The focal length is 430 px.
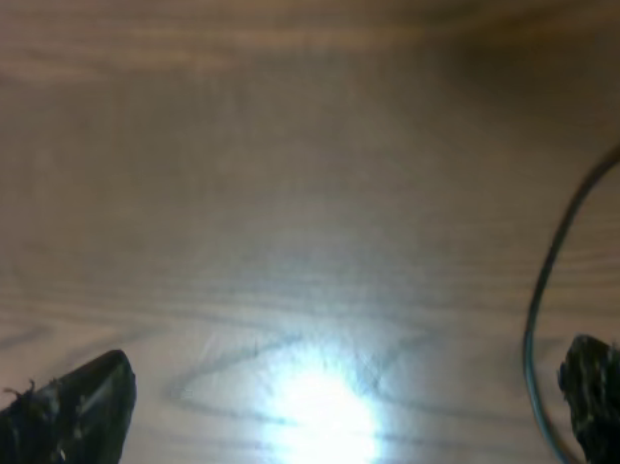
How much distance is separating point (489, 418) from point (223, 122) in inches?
10.05

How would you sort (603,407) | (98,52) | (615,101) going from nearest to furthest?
(603,407)
(615,101)
(98,52)

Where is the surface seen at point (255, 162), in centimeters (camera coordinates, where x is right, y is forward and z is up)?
(-3.5, 28.6, 4.6)

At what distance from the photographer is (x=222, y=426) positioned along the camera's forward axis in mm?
300

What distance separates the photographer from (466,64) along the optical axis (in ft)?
0.837

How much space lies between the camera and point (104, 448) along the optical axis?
8.7 centimetres

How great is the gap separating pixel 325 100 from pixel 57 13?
0.669 feet

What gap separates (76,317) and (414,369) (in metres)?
0.242

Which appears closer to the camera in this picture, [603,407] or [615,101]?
[603,407]

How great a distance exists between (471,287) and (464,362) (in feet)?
0.157

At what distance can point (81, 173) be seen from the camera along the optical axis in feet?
1.029

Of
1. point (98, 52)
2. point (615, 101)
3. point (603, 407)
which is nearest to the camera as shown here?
point (603, 407)

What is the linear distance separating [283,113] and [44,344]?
0.799 ft

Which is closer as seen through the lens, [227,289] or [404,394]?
[404,394]

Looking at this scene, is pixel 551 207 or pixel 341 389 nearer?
pixel 551 207

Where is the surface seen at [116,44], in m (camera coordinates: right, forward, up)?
(-0.133, 0.303, 0.130)

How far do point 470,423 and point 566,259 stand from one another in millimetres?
118

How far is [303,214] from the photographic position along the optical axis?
11.07 inches

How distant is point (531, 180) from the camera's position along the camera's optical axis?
0.251 meters

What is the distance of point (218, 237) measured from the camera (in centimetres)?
29.4

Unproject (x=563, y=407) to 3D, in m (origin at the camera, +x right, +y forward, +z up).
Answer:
(0.155, 0.252, -0.107)

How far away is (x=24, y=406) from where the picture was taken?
0.070m

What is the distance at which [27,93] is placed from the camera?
320 mm
